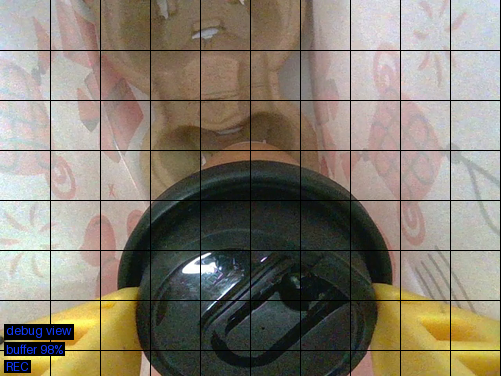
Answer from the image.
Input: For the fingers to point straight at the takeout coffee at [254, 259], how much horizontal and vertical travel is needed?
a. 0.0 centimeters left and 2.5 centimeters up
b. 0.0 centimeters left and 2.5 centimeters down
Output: a.
